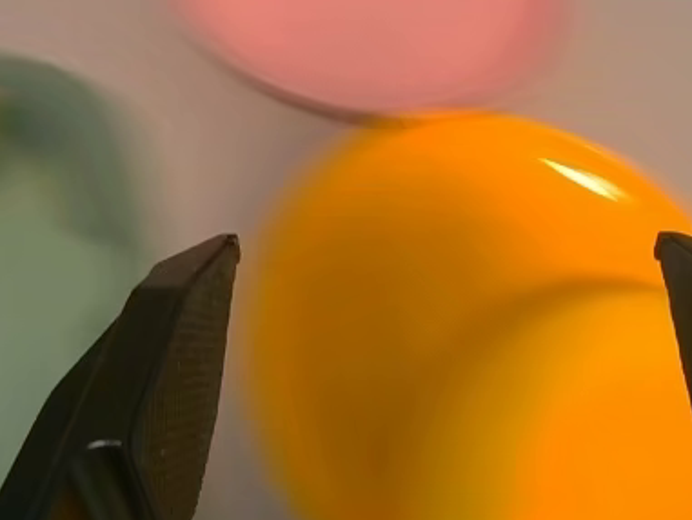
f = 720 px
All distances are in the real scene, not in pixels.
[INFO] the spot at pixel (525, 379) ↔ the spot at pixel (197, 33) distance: 0.190 metres.
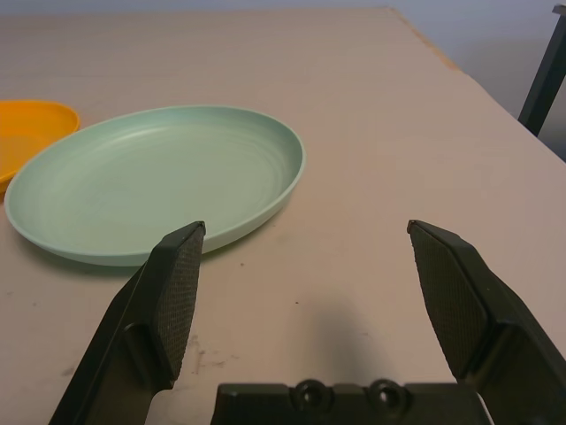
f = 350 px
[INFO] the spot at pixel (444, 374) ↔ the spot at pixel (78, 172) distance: 0.258 metres.
